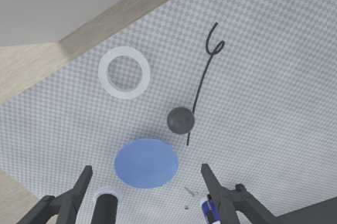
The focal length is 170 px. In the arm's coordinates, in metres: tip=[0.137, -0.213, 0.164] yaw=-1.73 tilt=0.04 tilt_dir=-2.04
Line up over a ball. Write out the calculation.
Ball: at (180, 120)
Spot straight below the gripper: (141, 89)
Gap right in the image ≈ 0.081 m
Gap up in the image ≈ -0.060 m
Image right, in the arm's axes = (cos(yaw), sin(yaw)) = (cos(-1.73), sin(-1.73)) = (-0.159, -0.987)
Image up, in the arm's axes = (-sin(yaw), cos(yaw)) = (0.987, -0.159)
Move = gap right × image right + gap up × image up = 0.081 × (-0.159, -0.987) + (-0.060) × (0.987, -0.159) = (-0.072, -0.070) m
Goal = tip + move = (0.137, -0.213) + (-0.072, -0.070) = (0.065, -0.283) m
Length of the move = √((-0.072)² + (-0.070)²) = 0.100 m
Lined up before moving (within 0.02 m)? 0.100 ≥ 0.02, so no
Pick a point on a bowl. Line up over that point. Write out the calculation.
Bowl: at (146, 163)
Spot straight below the gripper: (141, 89)
Gap right in the image ≈ 0.007 m
Gap up in the image ≈ -0.226 m
Image right, in the arm's axes = (cos(yaw), sin(yaw)) = (cos(-1.73), sin(-1.73)) = (-0.159, -0.987)
Image up, in the arm's axes = (-sin(yaw), cos(yaw)) = (0.987, -0.159)
Move = gap right × image right + gap up × image up = 0.007 × (-0.159, -0.987) + (-0.226) × (0.987, -0.159) = (-0.224, 0.029) m
Goal = tip + move = (0.137, -0.213) + (-0.224, 0.029) = (-0.087, -0.184) m
Length of the move = √((-0.224)² + 0.029²) = 0.226 m
Lined up before moving (within 0.02 m)? 0.226 ≥ 0.02, so no
